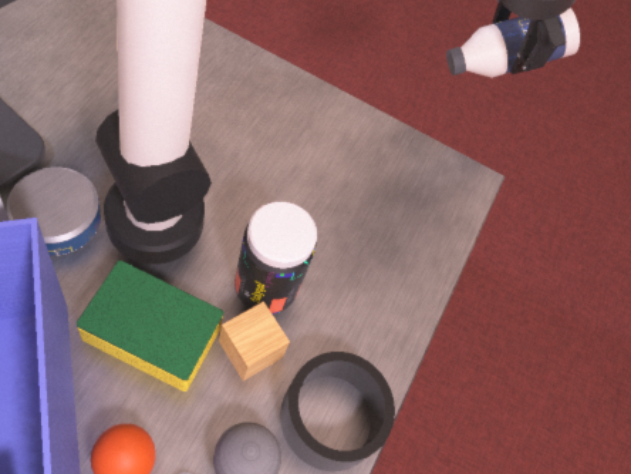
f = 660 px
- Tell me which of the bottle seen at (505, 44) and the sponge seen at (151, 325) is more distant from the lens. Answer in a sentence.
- Of the bottle seen at (505, 44) and the sponge seen at (151, 325), the one sitting further away is the bottle.
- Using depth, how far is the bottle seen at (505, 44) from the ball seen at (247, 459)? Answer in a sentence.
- Taking depth into account, the bottle seen at (505, 44) and the ball seen at (247, 459) are 510 mm apart.
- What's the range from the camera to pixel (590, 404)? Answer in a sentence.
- The camera sees pixel (590, 404) at a depth of 1465 mm.
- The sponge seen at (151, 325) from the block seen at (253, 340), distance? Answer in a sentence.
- The sponge seen at (151, 325) and the block seen at (253, 340) sit about 91 mm from each other.
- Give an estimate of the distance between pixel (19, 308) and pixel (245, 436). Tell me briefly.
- Straight-line distance, pixel (19, 308) to pixel (245, 436): 233 mm.
